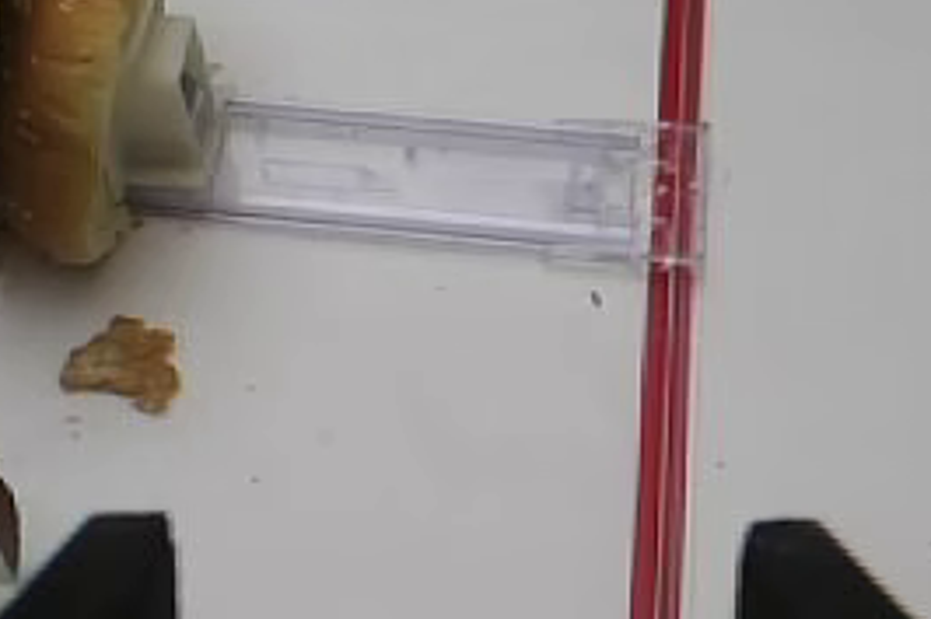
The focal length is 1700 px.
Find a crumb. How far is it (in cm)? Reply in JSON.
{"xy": [127, 361], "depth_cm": 37.4}
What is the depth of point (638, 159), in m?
0.406
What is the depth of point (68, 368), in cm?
37.4
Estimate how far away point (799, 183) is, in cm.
40.3
